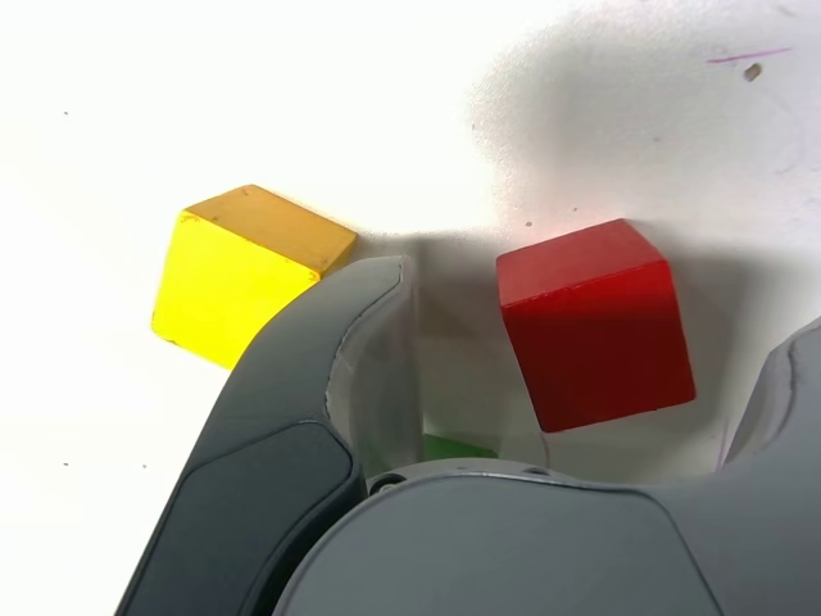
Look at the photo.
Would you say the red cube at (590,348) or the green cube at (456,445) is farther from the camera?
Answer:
The green cube
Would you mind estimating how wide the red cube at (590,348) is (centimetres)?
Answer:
~4.0cm
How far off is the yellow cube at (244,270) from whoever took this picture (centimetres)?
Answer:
~13.0cm
